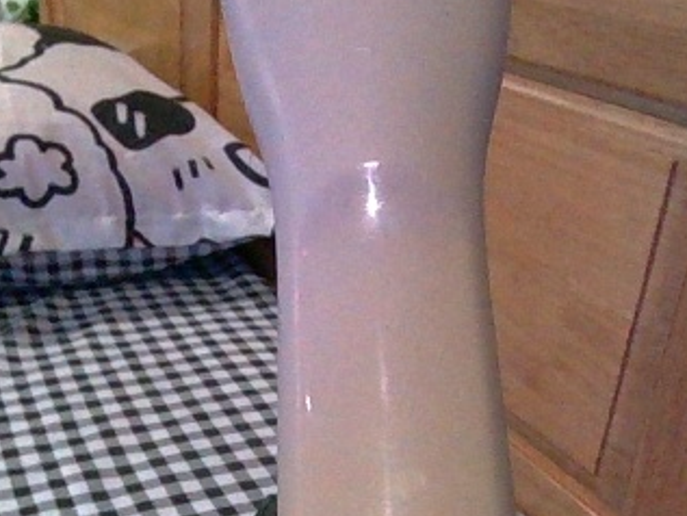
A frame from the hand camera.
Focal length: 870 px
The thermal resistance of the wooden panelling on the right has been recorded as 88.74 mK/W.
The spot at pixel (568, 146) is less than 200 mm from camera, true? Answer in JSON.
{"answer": false}
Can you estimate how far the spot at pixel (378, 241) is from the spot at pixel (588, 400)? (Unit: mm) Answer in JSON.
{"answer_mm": 452}
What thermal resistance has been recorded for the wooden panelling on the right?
The recorded thermal resistance of the wooden panelling on the right is 88.74 mK/W.
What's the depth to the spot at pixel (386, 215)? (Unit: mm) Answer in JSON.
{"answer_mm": 90}
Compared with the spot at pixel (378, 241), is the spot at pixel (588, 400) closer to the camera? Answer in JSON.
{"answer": false}
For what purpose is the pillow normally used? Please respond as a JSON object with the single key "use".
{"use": "supporting the head while resting or sleeping"}
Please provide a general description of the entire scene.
A glossy, pale object stands upright in the foreground and occupies the centre of the view. Behind it on the left, a white pillow with black cartoon line drawings rests on a black-and-white checked fabric. Brown wooden panelling is visible in the background, most prominently on the right.
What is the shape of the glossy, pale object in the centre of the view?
It is a tall, upright form that narrows gently in the middle and widens towards the top.
